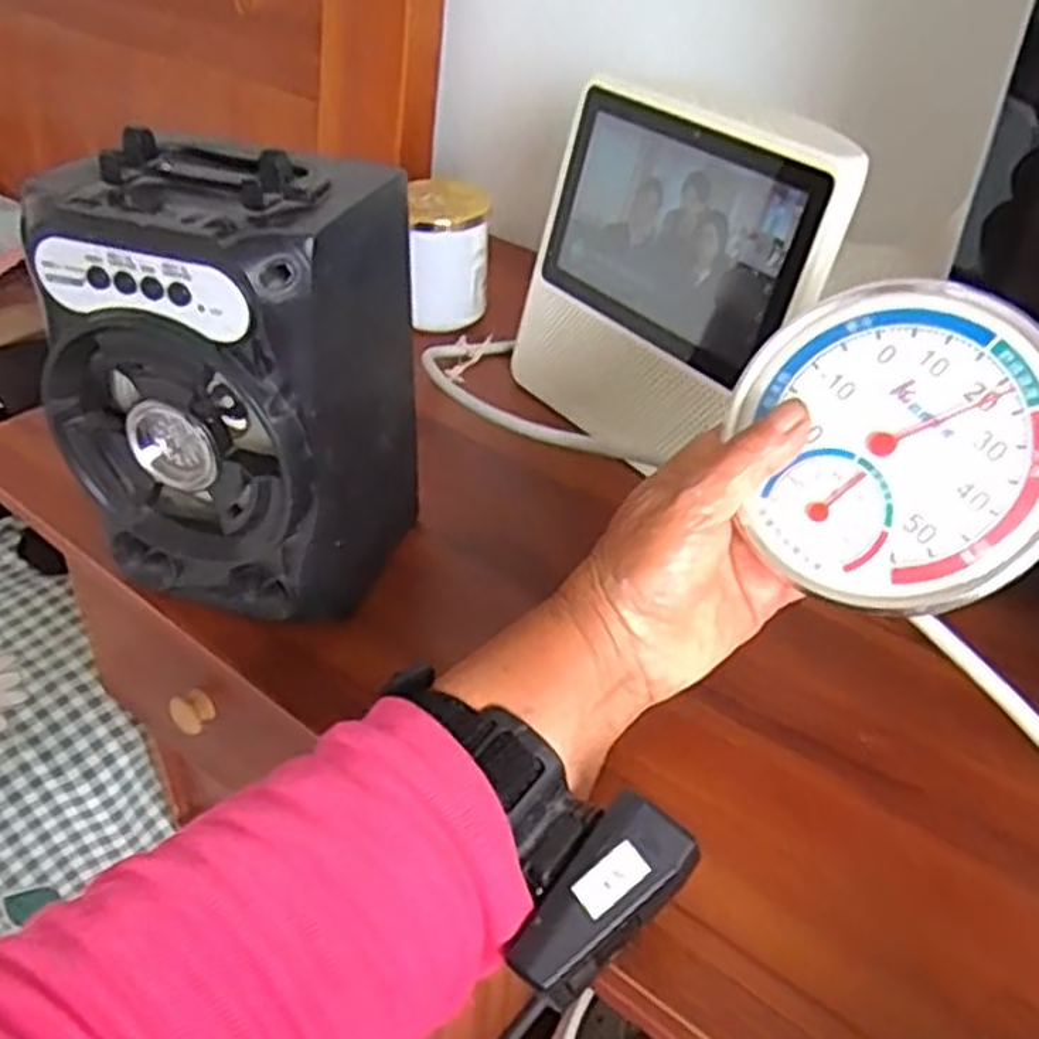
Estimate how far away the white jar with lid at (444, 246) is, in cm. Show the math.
Opposite edges: (449, 178), (449, 333)
Physical span ≈ 10.4 cm
Apparent span = 333 - 178 = 155 px
Focal length ≈ 1000 px
Depth = focal length · physical span / apparent span = 1000 · 10.4 / 155 = 67.1 cm
